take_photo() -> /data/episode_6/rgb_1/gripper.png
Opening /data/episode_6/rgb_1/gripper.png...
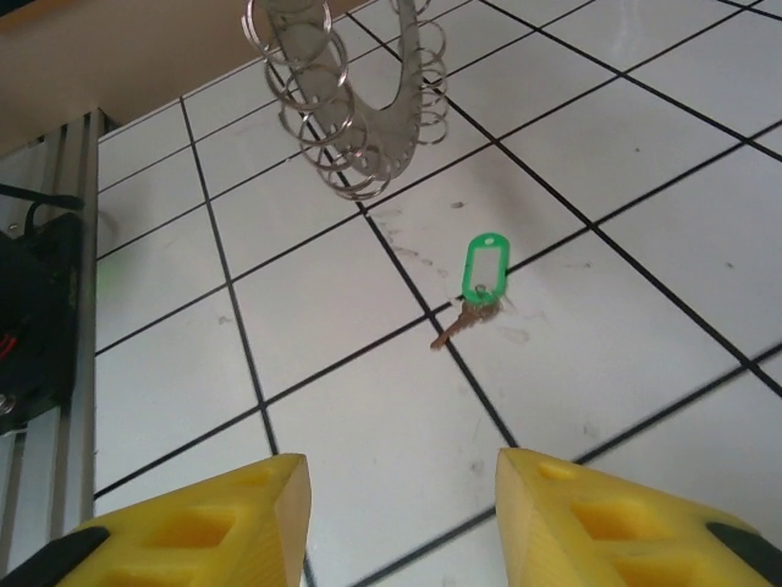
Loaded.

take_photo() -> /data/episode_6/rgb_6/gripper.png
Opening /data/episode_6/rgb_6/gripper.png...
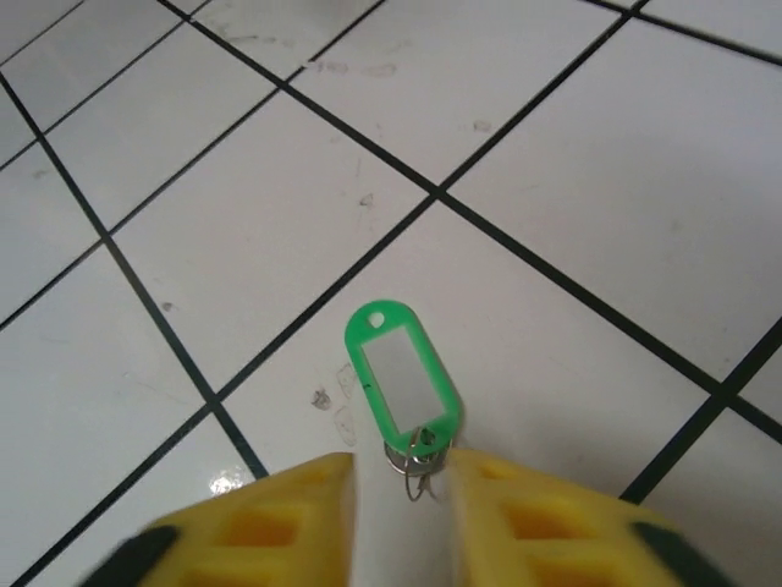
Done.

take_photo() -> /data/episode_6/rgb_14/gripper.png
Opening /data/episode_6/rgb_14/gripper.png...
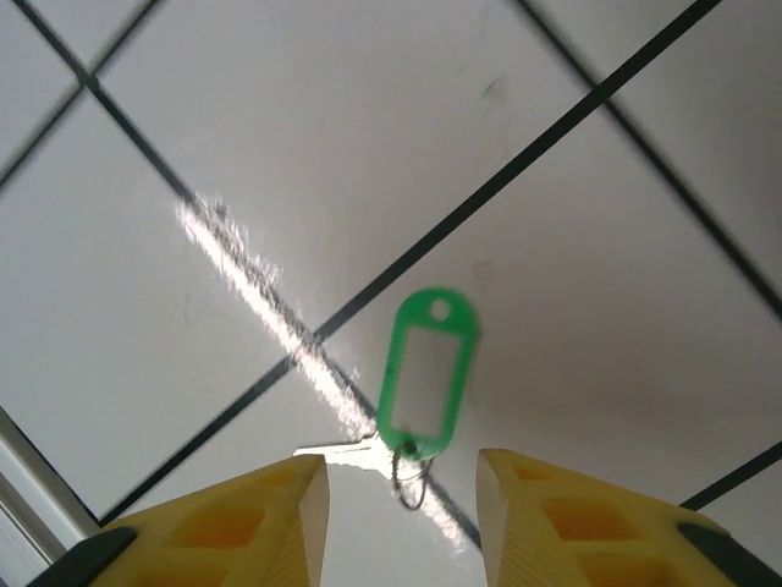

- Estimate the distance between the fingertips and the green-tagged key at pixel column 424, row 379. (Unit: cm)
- From the fingertips, the distance to the green-tagged key at pixel column 424, row 379 comes to 4.4cm.
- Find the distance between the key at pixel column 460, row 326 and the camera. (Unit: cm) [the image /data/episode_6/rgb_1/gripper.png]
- Measured from the camera, the key at pixel column 460, row 326 is 24.5cm away.
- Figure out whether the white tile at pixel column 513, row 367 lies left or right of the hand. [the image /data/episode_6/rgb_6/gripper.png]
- The white tile at pixel column 513, row 367 lies to the gripper's right.
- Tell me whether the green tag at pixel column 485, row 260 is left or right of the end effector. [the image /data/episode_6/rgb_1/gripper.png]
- Horizontally, the green tag at pixel column 485, row 260 is offset from the gripper to the right.
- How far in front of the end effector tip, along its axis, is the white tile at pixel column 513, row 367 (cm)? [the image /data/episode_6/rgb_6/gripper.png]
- The gripper's remaining advance to be level with the white tile at pixel column 513, row 367 is 4.1cm.
